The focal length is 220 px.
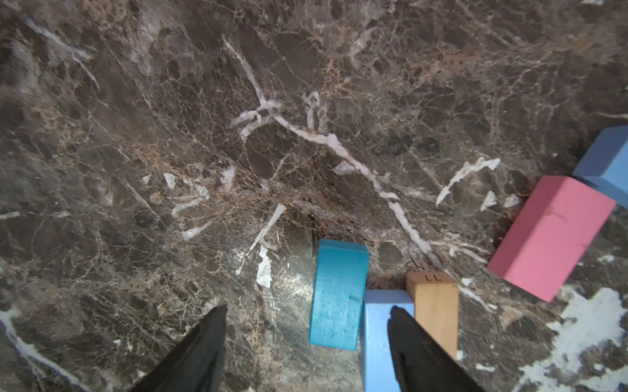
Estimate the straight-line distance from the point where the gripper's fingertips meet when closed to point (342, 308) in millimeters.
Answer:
44

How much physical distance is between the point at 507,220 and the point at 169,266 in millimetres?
220

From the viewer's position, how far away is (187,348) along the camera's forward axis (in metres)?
0.068

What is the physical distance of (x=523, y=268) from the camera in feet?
0.395

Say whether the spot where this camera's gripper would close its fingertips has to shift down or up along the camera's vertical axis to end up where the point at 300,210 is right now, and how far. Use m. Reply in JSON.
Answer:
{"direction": "up", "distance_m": 0.042}

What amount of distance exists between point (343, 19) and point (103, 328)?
258mm

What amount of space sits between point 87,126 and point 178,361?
16.3cm

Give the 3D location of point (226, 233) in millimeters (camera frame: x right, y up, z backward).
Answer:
(-54, -24, -147)

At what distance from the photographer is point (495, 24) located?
12.2 cm

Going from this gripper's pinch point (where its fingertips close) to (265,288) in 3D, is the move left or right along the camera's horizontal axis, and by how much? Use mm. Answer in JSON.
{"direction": "left", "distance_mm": 29}

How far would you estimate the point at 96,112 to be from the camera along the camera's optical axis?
0.473 ft

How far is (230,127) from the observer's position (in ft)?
0.455

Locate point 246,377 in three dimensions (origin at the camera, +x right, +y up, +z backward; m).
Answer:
(-0.043, -0.123, -0.158)

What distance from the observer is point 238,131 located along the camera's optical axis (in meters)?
0.139

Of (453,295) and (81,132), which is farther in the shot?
(81,132)

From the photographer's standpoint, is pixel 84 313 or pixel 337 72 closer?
pixel 337 72

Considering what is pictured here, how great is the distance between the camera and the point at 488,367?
144 mm

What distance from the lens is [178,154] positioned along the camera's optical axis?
0.470 ft

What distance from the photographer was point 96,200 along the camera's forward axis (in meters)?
0.151

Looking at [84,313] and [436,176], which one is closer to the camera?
[436,176]

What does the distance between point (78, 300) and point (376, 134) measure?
0.782 feet

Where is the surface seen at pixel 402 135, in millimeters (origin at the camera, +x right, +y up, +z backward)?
(58, 34, -132)

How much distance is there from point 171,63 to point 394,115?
141 millimetres

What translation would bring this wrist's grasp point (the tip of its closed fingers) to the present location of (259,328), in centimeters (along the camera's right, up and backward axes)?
(-3.3, -3.7, -5.8)

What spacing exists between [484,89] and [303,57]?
0.350 ft
